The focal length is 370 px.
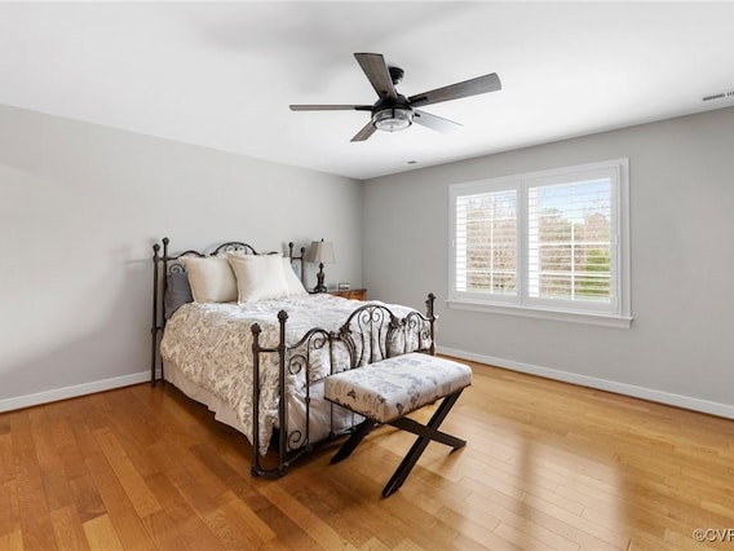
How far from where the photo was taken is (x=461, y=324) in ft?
14.8

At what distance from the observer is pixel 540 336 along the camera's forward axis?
3.89m

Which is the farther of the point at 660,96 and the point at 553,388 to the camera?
the point at 553,388

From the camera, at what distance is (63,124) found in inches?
121

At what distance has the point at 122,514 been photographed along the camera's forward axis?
1.74 m

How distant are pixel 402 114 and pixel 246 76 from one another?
1085 millimetres

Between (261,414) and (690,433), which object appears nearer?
(261,414)

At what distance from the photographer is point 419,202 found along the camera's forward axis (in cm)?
490

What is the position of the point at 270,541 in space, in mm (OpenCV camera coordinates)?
(-423, 1163, 1595)

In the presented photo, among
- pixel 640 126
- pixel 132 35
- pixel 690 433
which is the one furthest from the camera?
pixel 640 126

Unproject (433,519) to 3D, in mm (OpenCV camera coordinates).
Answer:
(314, 1157, 1743)

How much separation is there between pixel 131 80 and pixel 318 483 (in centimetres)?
285

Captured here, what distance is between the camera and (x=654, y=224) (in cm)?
322

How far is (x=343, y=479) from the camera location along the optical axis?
80.8 inches

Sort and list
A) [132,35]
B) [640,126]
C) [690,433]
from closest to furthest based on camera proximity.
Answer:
[132,35]
[690,433]
[640,126]

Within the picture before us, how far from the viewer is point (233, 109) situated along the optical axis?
2926 millimetres

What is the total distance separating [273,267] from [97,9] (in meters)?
2.34

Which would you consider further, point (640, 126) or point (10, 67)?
point (640, 126)

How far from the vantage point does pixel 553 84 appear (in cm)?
255

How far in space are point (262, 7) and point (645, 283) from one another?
3.60 meters

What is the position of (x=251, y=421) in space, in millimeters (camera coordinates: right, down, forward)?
(-675, 846, 2117)

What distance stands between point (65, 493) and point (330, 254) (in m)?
3.40

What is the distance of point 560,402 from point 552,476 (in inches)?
48.7
